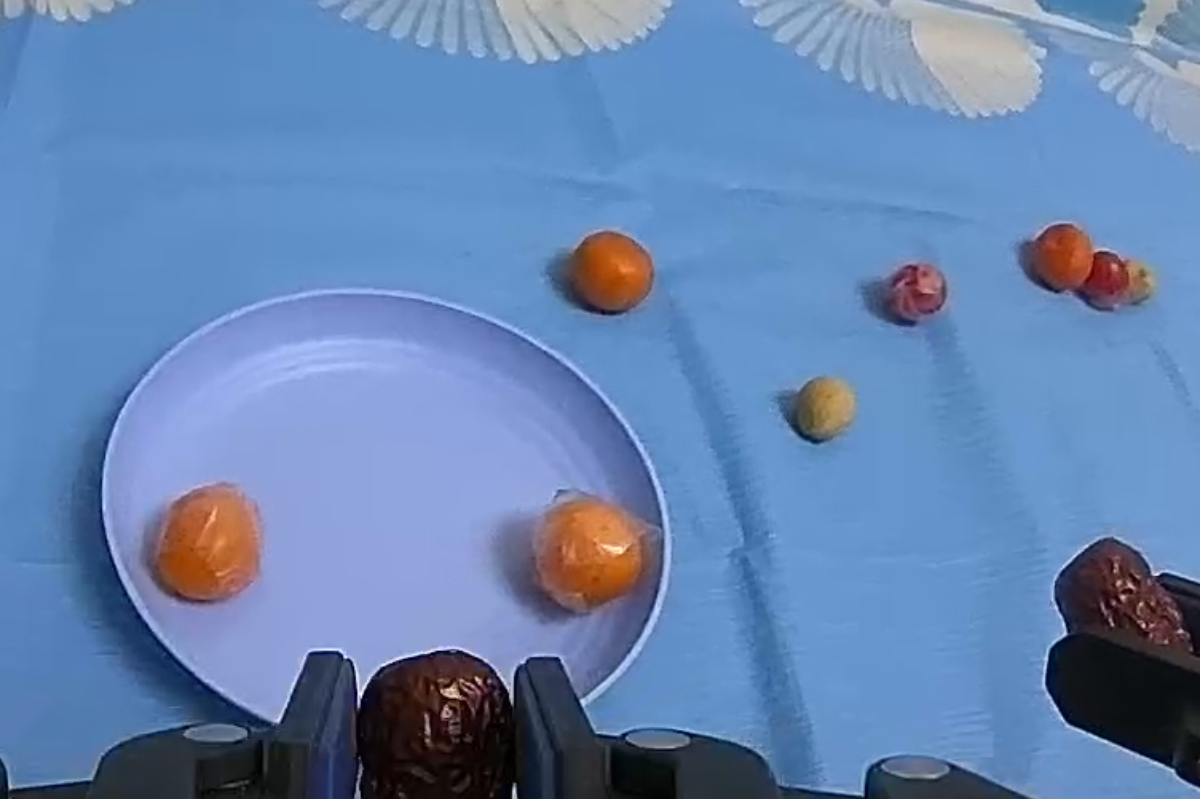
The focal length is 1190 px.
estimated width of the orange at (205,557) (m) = 0.035
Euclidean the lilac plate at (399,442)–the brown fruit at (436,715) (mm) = 323
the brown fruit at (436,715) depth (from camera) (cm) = 13.3
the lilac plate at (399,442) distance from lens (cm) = 45.5
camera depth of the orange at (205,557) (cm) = 37.8
